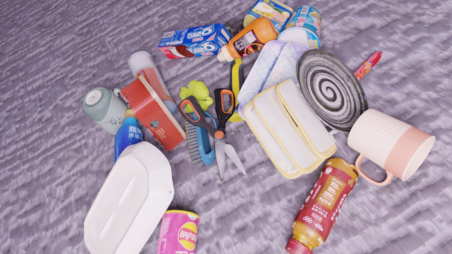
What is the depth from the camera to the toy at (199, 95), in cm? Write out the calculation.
Edges: (193, 79), (205, 111)
Real span parallel to the image plane ≈ 8.1 cm
Span in the image = √((205 − 193)² + (111 − 79)²) = 34 px
Focal length ≈ 320 px
Distance = focal length × real span ÷ span in the image = 320 × 8.1 ÷ 34 = 76.2 cm
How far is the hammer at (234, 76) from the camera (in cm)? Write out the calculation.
Edges: (234, 19), (238, 121)
Real span parallel to the image plane ≈ 25.2 cm
Span in the image = √((238 − 234)² + (121 − 19)²) = 102 px
Distance = focal length × real span ÷ span in the image = 320 × 25.2 ÷ 102 = 79.1 cm
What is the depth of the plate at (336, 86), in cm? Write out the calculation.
Edges: (301, 55), (358, 118)
Real span parallel to the image plane ≈ 15.9 cm
Span in the image = √((358 − 301)² + (118 − 55)²) = 85 px
Distance = focal length × real span ÷ span in the image = 320 × 15.9 ÷ 85 = 59.9 cm
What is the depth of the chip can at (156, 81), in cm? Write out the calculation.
Edges: (141, 51), (172, 114)
Real span parallel to the image plane ≈ 18.2 cm
Span in the image = √((172 − 141)² + (114 − 51)²) = 70 px
Distance = focal length × real span ÷ span in the image = 320 × 18.2 ÷ 70 = 83.2 cm
